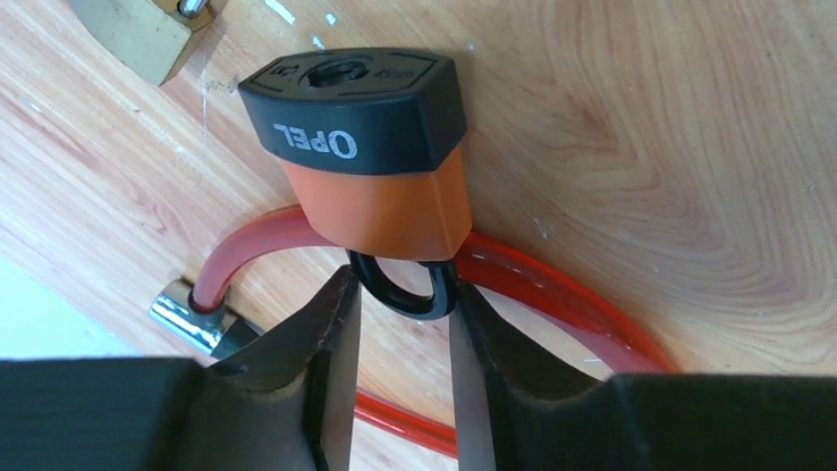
| the orange-and-black padlock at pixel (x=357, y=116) depth from viewpoint | 8.6 centimeters |
| lateral move to align with the orange-and-black padlock | Left 0.8 centimeters |
